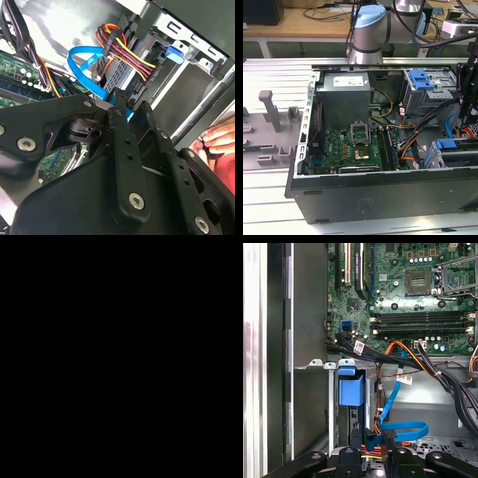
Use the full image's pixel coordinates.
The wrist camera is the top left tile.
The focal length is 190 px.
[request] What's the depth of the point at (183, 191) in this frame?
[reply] 8.0 centimeters
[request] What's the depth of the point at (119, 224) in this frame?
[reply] 6.3 centimeters
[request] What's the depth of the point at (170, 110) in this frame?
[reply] 27.0 centimeters
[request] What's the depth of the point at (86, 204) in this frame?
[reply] 6.6 centimeters
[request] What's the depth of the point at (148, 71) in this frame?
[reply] 18.2 centimeters
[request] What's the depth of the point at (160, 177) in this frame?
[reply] 9.4 centimeters
